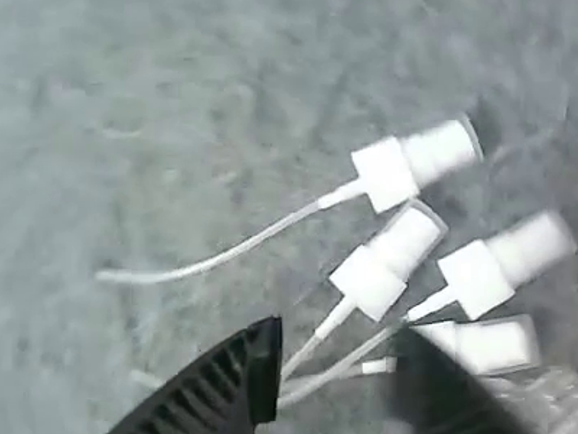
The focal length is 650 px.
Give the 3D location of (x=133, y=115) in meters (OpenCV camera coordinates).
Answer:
(-0.065, -0.043, 0.286)

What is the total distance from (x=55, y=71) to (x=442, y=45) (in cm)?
17.2

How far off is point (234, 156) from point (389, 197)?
66 millimetres

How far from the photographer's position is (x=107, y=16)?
0.978 feet

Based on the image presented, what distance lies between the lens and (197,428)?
101 mm

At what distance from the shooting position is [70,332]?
0.283 meters

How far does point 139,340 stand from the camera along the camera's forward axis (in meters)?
0.271

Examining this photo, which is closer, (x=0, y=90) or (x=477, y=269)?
(x=477, y=269)

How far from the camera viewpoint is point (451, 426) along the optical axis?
0.325ft

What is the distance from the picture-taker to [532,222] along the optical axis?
0.223 meters

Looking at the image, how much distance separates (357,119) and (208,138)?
6.3 centimetres

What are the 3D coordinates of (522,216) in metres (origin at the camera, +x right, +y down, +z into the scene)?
(0.082, 0.000, 0.224)

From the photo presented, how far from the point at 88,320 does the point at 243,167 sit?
0.092 metres

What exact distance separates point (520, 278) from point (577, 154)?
0.158ft

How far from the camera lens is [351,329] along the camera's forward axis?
0.239m

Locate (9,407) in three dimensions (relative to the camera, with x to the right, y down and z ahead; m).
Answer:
(-0.118, 0.081, 0.289)

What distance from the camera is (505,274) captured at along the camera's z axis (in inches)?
8.70

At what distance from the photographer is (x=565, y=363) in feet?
0.703

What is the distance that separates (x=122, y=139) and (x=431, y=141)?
0.132 meters
